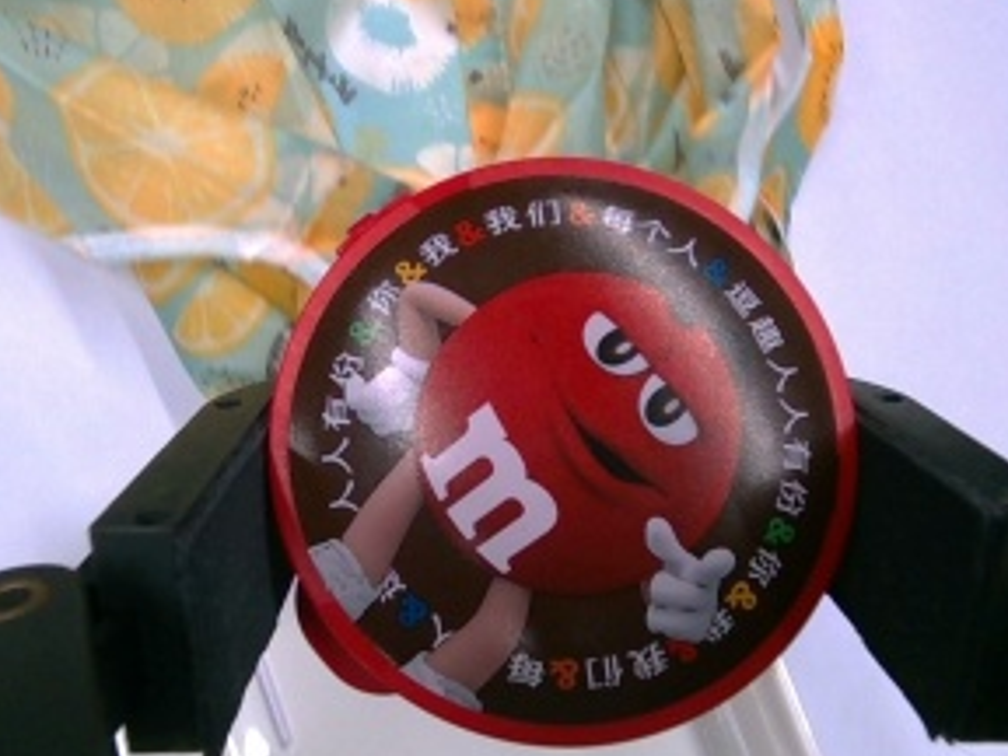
true width of the round red candy tin @ column 565, row 432 (cm):
6.3
camera range to the round red candy tin @ column 565, row 432 (cm):
8.1
direct distance the round red candy tin @ column 565, row 432–the cloth @ column 183, row 103 (cm):
15.7
